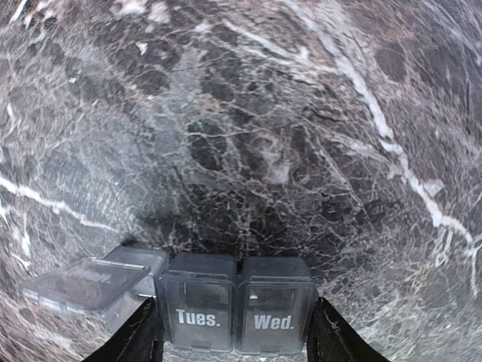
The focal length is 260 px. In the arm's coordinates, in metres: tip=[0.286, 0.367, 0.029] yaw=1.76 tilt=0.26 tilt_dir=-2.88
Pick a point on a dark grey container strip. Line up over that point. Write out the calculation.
Dark grey container strip: pixel (233, 305)
Where the gripper would land: (234, 312)
Gap right in the image ≈ 0.000 m
Gap up in the image ≈ 0.010 m
Image right, in the arm's axes = (cos(yaw), sin(yaw)) = (cos(1.76), sin(1.76)) = (-0.188, 0.982)
Image up, in the arm's axes = (-sin(yaw), cos(yaw)) = (-0.982, -0.188)
Move = gap right × image right + gap up × image up = 0.000 × (-0.188, 0.982) + 0.010 × (-0.982, -0.188) = (-0.010, -0.002) m
Goal = tip + move = (0.286, 0.367) + (-0.010, -0.002) = (0.276, 0.365) m
Length of the move = √((-0.010)² + (-0.002)²) = 0.010 m
Already lined up (within 0.02 m)? 0.010 < 0.02, so yes
